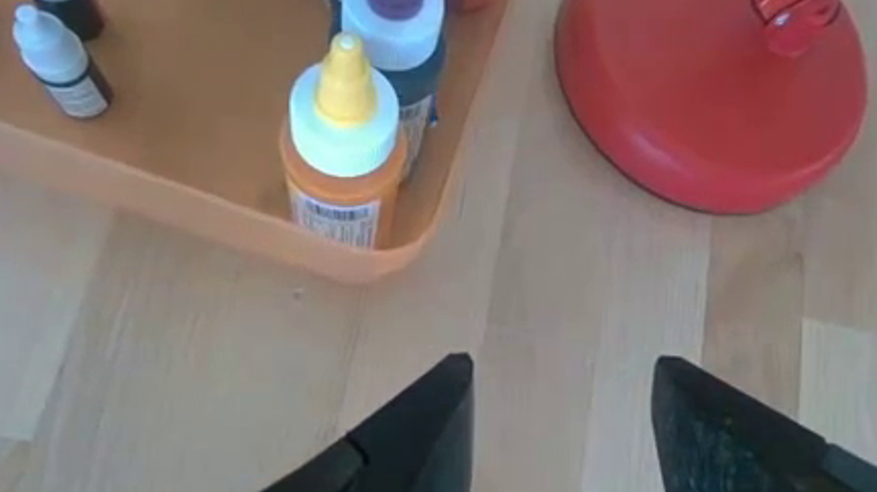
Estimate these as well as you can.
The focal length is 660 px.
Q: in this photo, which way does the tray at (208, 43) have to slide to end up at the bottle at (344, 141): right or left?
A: Right.
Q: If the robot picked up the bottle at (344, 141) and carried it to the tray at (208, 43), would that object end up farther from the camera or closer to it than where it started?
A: Farther.
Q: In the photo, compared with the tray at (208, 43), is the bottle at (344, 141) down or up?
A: Down.
